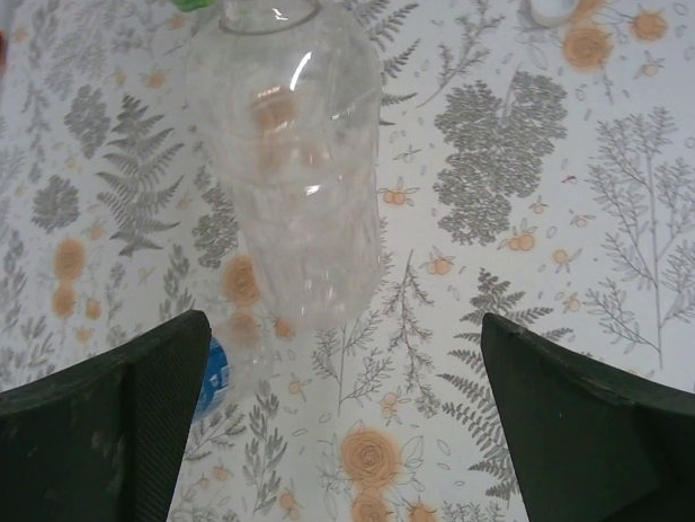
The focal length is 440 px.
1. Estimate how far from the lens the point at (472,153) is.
The depth is 32.5 cm.
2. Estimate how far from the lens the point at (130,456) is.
The depth is 9.6 cm.
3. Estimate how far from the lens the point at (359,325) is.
The depth is 34.1 cm.
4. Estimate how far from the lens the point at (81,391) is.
The depth is 8.2 cm.
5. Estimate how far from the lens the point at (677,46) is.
The depth is 29.3 cm.
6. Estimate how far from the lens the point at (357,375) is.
The depth is 33.7 cm.
